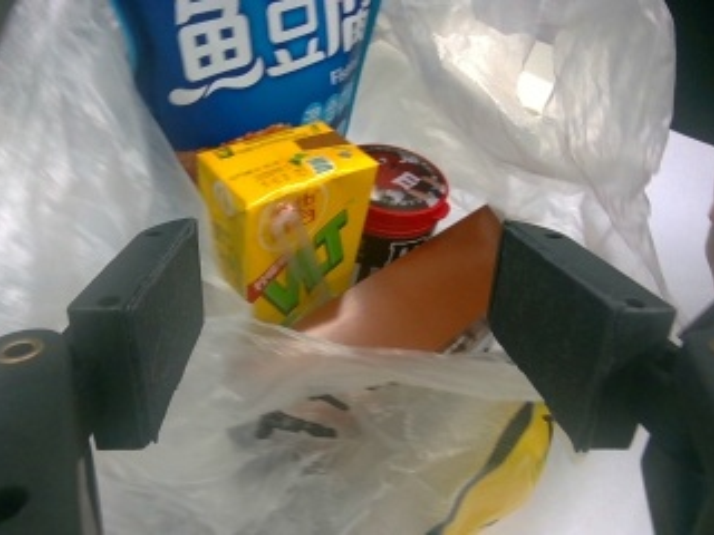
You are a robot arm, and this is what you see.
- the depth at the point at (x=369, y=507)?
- Roughly 17.8 cm from the viewpoint.
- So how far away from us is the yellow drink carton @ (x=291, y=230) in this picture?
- The yellow drink carton @ (x=291, y=230) sits about 19.4 cm away.
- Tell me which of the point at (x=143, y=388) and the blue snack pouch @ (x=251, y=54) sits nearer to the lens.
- It's the point at (x=143, y=388).
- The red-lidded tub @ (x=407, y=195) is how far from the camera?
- About 24.8 cm from the camera.
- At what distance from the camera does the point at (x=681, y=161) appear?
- Its depth is about 51.7 cm.
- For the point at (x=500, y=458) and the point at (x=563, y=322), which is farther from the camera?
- the point at (x=500, y=458)
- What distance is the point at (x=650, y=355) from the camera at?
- Estimated at 7.8 cm.
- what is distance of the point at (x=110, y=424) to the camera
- I'd say 7.5 cm.
